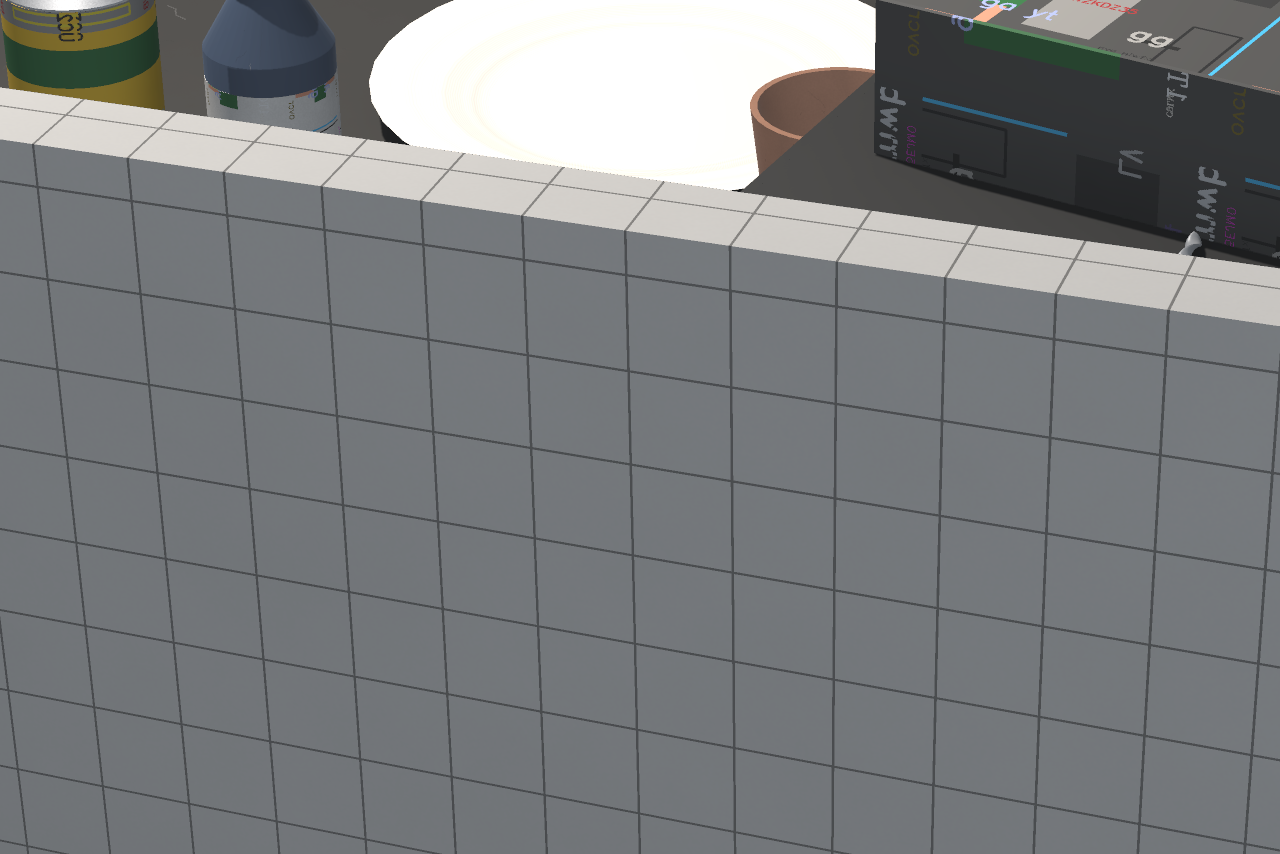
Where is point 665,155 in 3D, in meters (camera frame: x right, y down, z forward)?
(0.012, -0.123, 1.736)

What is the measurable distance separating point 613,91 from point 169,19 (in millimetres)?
243

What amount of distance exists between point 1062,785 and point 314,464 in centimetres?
14.8

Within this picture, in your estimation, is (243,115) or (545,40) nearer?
(243,115)

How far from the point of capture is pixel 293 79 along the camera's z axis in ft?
5.311

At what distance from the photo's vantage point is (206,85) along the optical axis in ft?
5.374

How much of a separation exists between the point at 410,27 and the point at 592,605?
3.825ft

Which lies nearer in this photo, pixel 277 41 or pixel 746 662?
pixel 746 662

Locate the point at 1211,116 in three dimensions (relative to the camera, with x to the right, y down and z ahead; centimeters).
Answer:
(19.1, -10.4, 127.4)

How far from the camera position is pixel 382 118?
1745mm

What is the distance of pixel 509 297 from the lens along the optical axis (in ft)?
2.191

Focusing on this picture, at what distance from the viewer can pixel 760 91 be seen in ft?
5.178

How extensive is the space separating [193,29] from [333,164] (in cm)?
122.1

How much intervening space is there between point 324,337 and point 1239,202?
653 millimetres

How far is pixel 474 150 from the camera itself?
1725 mm

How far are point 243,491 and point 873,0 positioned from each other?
122.0 centimetres

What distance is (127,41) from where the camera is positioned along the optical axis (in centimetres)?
162.4

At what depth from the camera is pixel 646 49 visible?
1.837 metres

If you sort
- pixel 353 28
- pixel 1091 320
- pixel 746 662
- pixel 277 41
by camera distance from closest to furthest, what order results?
pixel 1091 320 → pixel 746 662 → pixel 277 41 → pixel 353 28

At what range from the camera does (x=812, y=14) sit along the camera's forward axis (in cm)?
184.8

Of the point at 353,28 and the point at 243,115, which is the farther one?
the point at 353,28

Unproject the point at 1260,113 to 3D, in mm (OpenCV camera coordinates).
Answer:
(205, -104, 1263)

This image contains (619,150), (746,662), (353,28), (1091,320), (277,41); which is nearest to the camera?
(1091,320)
